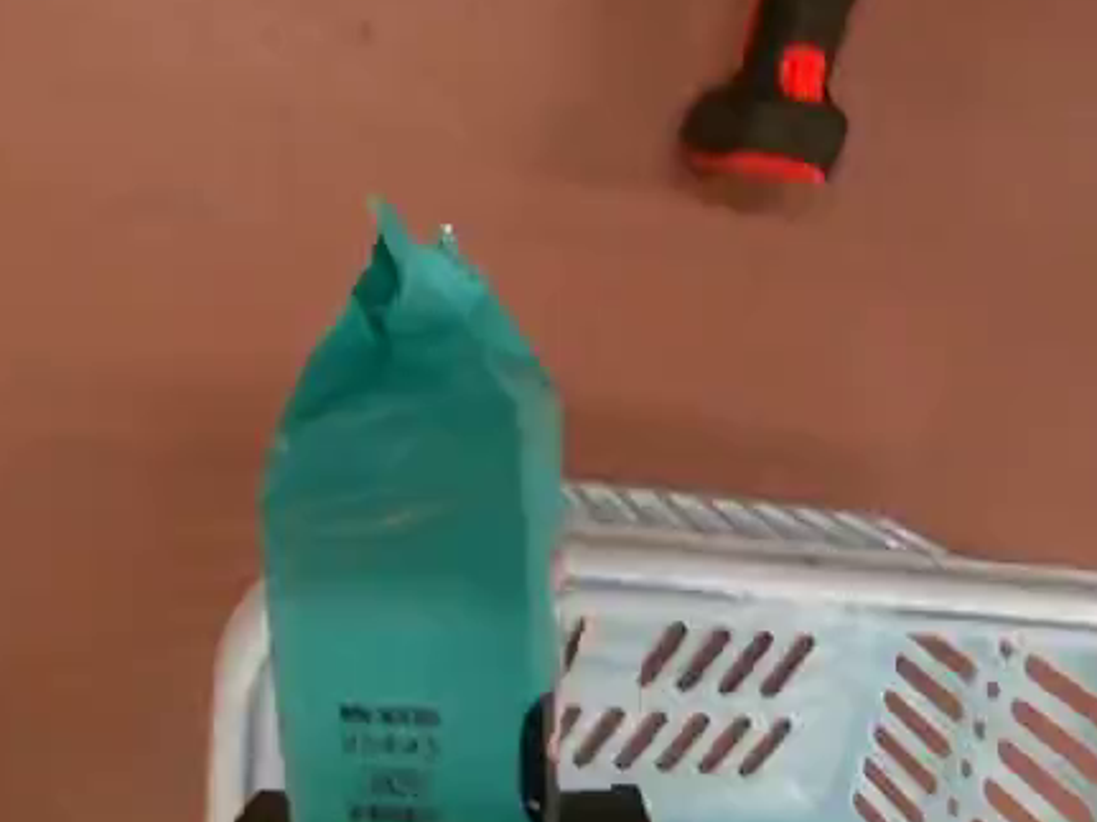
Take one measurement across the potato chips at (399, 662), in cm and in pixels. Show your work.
Real size ≈ 3.0 cm
Endpoints: (271, 662), (556, 662)
Apparent size = 556 - 271 = 285 px
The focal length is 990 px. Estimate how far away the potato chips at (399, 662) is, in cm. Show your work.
Distance = focal length · real size / apparent size = 990 · 3.0 / 285 = 10.4 cm
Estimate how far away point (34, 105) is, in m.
0.365
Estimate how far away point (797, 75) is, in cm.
32.8
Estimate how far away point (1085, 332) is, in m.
0.443
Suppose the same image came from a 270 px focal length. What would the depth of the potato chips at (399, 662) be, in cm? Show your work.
Distance = focal length · real size / apparent size = 270 · 3.0 / 285 = 2.8 cm
